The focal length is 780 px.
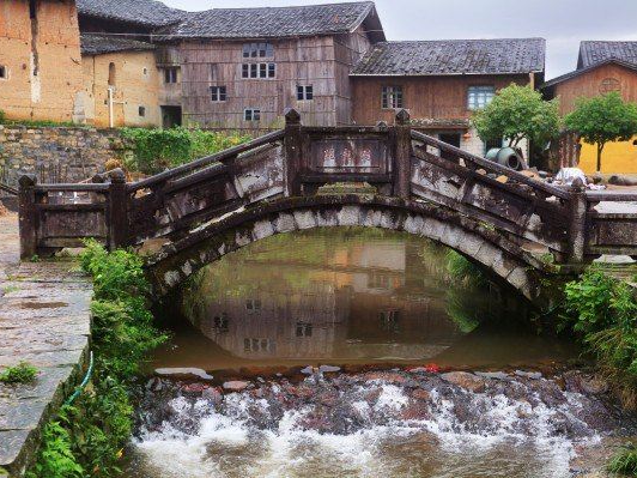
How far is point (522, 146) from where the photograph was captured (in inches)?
1446

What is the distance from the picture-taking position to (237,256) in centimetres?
1806

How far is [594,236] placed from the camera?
33.2 feet

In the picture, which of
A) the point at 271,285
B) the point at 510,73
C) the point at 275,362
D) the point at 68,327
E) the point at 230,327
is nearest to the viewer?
the point at 68,327

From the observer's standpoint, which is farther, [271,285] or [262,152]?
[271,285]

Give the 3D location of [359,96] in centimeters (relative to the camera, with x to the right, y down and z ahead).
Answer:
(209, -720, 3915)

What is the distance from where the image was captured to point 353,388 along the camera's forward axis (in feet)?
28.6

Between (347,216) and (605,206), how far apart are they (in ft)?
39.9

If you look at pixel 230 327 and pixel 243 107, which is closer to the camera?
pixel 230 327

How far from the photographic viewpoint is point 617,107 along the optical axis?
102 feet

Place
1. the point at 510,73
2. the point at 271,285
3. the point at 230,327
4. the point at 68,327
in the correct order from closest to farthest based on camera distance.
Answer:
the point at 68,327 → the point at 230,327 → the point at 271,285 → the point at 510,73

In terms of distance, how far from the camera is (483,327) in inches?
467

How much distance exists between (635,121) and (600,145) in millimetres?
1761

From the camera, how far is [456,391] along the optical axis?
8627 mm

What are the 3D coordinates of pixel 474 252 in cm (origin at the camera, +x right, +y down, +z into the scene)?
(213, 18, 1055)

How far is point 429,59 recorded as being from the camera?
3812 cm

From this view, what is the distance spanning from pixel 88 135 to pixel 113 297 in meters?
22.7

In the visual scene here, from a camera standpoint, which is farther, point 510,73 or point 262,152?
point 510,73

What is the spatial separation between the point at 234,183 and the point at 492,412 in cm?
451

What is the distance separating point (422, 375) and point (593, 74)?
99.5ft

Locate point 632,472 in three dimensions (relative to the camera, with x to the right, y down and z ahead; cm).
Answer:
(273, 203, 667)

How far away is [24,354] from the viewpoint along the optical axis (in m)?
5.57

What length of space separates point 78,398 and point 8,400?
3.01ft
